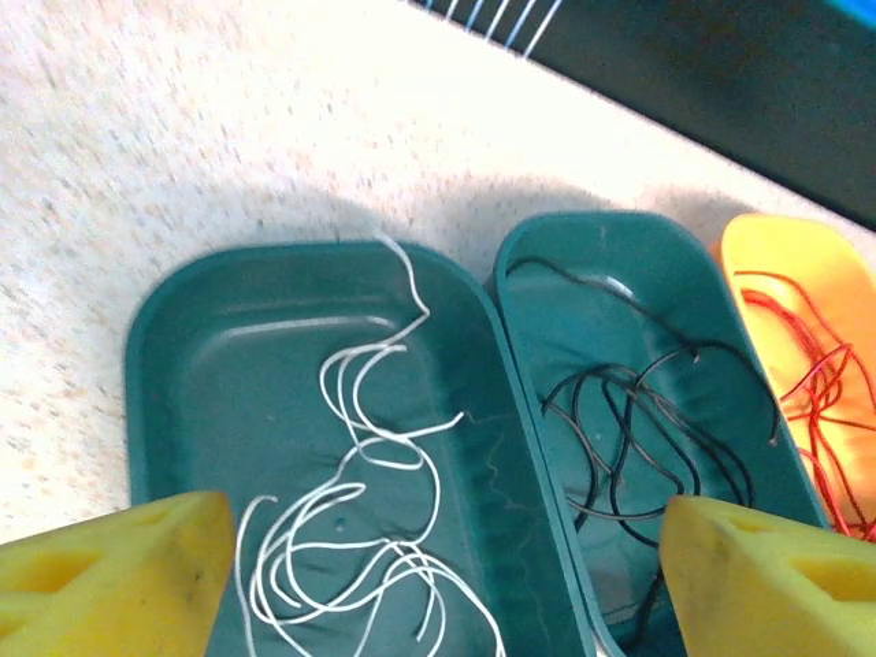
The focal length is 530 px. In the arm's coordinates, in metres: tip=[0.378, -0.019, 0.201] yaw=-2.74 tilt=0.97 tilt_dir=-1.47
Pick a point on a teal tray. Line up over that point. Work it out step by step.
Teal tray: pixel (233, 336)
Going straight down, the gripper lands at: (292, 554)
Gap right in the picture ≈ -0.044 m
Gap up in the picture ≈ 0.102 m
Picture right, in the arm's axes = (cos(yaw), sin(yaw)) = (cos(-2.74), sin(-2.74)) = (-0.920, -0.391)
Picture up, in the arm's axes = (-sin(yaw), cos(yaw)) = (0.391, -0.920)
Move = gap right × picture right + gap up × picture up = -0.044 × (-0.920, -0.391) + 0.102 × (0.391, -0.920) = (0.080, -0.077) m
Goal = tip + move = (0.378, -0.019) + (0.080, -0.077) = (0.458, -0.096) m
Length of the move = √(0.080² + (-0.077)²) = 0.111 m
Already lined up (within 0.02 m)? 0.111 ≥ 0.02, so no
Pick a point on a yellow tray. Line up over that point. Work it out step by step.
Yellow tray: pixel (801, 249)
Going straight down, the gripper lands at: (292, 554)
Gap right in the picture ≈ 0.361 m
Gap up in the picture ≈ 0.229 m
Picture right, in the arm's axes = (cos(yaw), sin(yaw)) = (cos(-2.74), sin(-2.74)) = (-0.920, -0.391)
Picture up, in the arm's axes = (-sin(yaw), cos(yaw)) = (0.391, -0.920)
Move = gap right × picture right + gap up × picture up = 0.361 × (-0.920, -0.391) + 0.229 × (0.391, -0.920) = (-0.243, -0.352) m
Goal = tip + move = (0.378, -0.019) + (-0.243, -0.352) = (0.135, -0.371) m
Length of the move = √((-0.243)² + (-0.352)²) = 0.428 m
Already lined up (within 0.02 m)? 0.428 ≥ 0.02, so no
